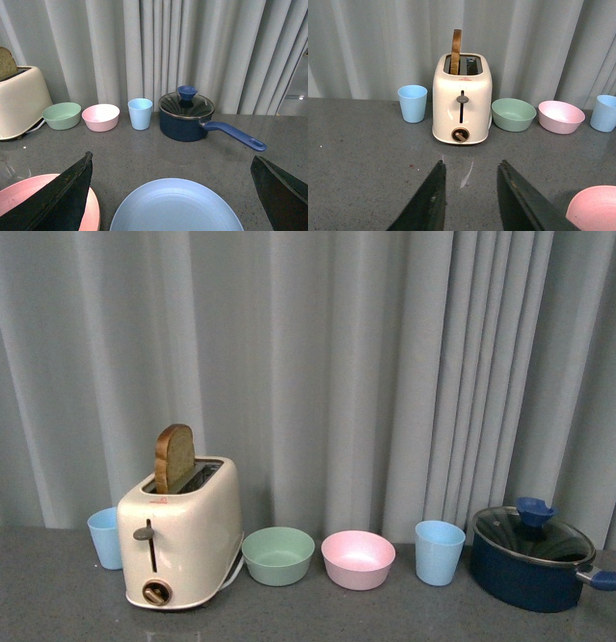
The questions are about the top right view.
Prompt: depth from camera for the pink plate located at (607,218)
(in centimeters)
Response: 40.8 centimeters

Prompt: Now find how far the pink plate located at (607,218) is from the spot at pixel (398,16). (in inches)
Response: 24.4 inches

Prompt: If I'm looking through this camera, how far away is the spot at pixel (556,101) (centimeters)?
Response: 71.0 centimeters

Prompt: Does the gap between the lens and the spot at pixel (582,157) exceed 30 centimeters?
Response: Yep

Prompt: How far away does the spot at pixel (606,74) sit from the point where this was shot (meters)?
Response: 0.679 meters

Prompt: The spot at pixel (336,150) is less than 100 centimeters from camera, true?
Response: Yep

